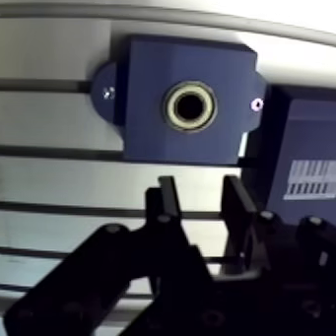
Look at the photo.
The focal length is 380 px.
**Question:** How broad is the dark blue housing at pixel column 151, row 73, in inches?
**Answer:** 3.0 in

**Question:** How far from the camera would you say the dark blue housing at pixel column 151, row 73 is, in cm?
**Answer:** 21.2 cm

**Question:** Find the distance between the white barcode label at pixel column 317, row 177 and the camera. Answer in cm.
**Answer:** 27.1 cm

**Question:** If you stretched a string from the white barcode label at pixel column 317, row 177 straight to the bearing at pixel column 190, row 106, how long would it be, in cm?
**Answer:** 12.9 cm

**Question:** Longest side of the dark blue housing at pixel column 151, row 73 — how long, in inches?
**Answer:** 4.4 in

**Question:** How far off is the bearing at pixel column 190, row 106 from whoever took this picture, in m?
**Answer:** 0.223 m

